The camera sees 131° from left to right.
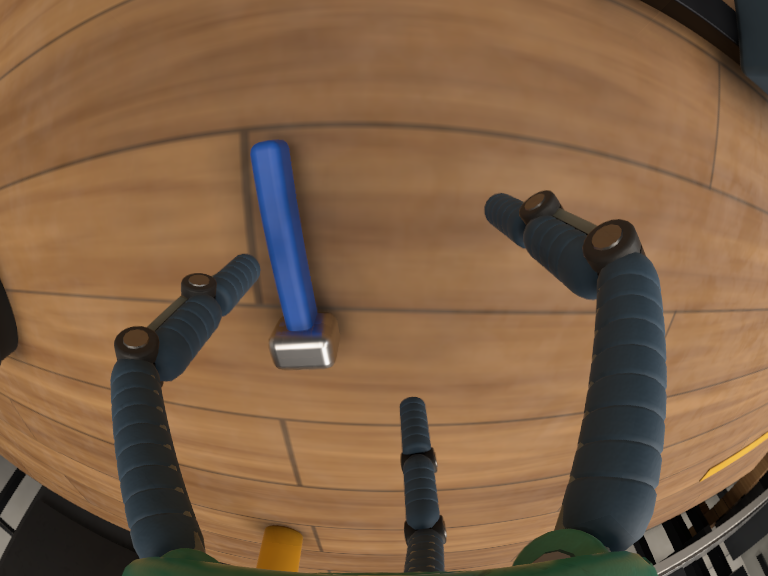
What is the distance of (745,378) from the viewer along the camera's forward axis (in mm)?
295

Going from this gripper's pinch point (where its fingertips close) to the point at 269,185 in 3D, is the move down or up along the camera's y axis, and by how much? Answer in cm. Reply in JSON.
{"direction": "up", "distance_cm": 6.3}

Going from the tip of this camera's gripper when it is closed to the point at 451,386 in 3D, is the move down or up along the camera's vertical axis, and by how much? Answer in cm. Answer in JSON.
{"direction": "down", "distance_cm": 7.3}

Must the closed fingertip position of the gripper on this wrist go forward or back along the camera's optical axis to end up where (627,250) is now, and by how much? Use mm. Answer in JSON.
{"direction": "back", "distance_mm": 107}

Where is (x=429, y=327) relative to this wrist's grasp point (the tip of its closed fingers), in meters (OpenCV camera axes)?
(0.032, 0.020, 0.071)

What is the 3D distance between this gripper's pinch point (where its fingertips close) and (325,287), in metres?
0.070

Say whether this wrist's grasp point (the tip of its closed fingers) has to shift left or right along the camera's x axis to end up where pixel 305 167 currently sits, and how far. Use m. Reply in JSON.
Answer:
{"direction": "left", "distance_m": 0.048}

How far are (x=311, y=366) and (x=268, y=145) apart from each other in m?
0.135

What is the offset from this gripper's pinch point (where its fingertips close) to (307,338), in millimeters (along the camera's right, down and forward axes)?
(-48, 23, 34)

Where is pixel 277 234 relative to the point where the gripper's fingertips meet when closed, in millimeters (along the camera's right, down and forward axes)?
(-60, -38, 12)

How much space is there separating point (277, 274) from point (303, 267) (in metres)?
0.017

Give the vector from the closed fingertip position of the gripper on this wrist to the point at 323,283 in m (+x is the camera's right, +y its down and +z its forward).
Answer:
(-0.041, -0.011, 0.056)

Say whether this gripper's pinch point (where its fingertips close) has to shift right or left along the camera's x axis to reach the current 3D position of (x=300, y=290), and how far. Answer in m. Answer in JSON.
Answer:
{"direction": "left", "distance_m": 0.051}

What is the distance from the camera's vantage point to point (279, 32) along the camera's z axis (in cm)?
15.2

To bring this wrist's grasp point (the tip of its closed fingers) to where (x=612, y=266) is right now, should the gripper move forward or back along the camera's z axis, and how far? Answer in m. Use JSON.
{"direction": "back", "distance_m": 0.105}

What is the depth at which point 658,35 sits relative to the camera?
13.6 cm

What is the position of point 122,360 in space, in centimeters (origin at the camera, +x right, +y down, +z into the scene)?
(-7.3, 2.0, 7.3)

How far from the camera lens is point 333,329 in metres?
0.214

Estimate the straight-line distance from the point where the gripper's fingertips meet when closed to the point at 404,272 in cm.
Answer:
5.7

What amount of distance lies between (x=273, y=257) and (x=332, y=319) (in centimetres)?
6.0
